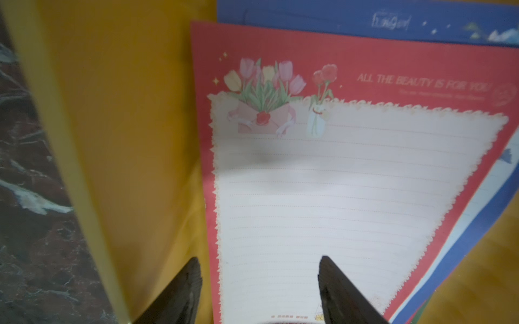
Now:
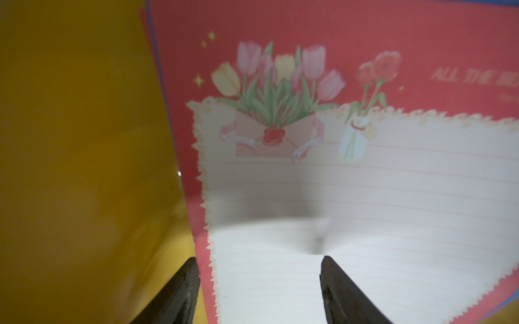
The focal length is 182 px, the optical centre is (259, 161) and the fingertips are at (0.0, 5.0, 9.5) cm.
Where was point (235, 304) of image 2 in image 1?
[235, 271]
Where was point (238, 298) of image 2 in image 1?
[238, 264]
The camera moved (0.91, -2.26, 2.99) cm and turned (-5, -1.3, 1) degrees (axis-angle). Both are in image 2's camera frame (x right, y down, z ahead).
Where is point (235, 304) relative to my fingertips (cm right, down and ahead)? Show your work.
In image 1: (235, 271)
Lens distortion: small
Without the rotation = (235, 271) rotated by (5, 1.3, -1) degrees = (242, 250)
Shift in y = 250 - 304 = -54 px
Pixels from centre = 250 - 161 = 89 px
Depth = (focal length · move down - pixels from centre · move ahead) / shift = (182 · (-2.26) - 89 · 2.99) / (-54) = (-411.32 - 266.11) / (-54) = -677.43 / (-54) = 12.5 cm
Right of the camera ≈ -1.6 cm
Down from the camera ≈ 9.3 cm
Offset = (right, down, depth) - fingertips = (-1.6, 9.3, 12.5) - (0.0, 5.0, 9.5) = (-1.6, 4.3, 3.0) cm
Is that point where the fingertips would close? no
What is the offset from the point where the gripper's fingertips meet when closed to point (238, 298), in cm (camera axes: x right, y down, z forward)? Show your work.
In image 1: (238, 264)
Lens distortion: small
Without the rotation = (238, 264) rotated by (5, 1.3, -1) degrees = (245, 244)
Shift in y = 244 - 298 = -54 px
Pixels from centre = 244 - 161 = 83 px
Depth = (focal length · move down - pixels from centre · move ahead) / shift = (182 · (-2.26) - 83 · 2.99) / (-54) = (-411.32 - 248.17) / (-54) = -659.49 / (-54) = 12.2 cm
Right of the camera ≈ -1.4 cm
Down from the camera ≈ 8.7 cm
Offset = (right, down, depth) - fingertips = (-1.4, 8.7, 12.2) - (0.0, 5.0, 9.5) = (-1.4, 3.7, 2.7) cm
Is that point where the fingertips would close? no
